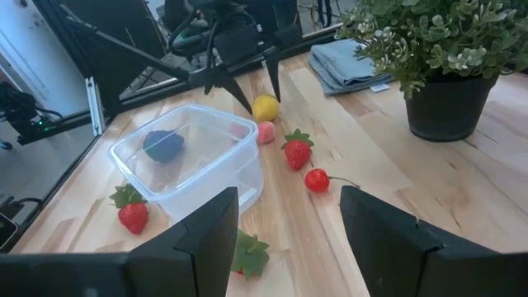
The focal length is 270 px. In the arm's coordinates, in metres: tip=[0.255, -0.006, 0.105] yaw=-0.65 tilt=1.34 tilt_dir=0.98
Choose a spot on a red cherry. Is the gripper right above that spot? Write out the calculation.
Red cherry: pixel (318, 181)
Spot straight below the gripper: below the picture
Offset right in the picture ≈ 0.018 m
Offset up in the picture ≈ 0.129 m
Picture right, in the arm's axes = (cos(yaw), sin(yaw)) = (cos(-0.65), sin(-0.65)) = (0.796, -0.605)
Picture up, in the arm's axes = (-sin(yaw), cos(yaw)) = (0.605, 0.796)
Move = offset right * picture right + offset up * picture up = 0.018 * (0.796, -0.605) + 0.129 * (0.605, 0.796) = (0.092, 0.092) m
New position = tip + move = (0.255, -0.006) + (0.092, 0.092) = (0.347, 0.086) m
Distance to move = sqrt(0.092^2 + 0.092^2) = 0.130 m
Lined up (within 0.02 m)? 0.130 >= 0.02, so no
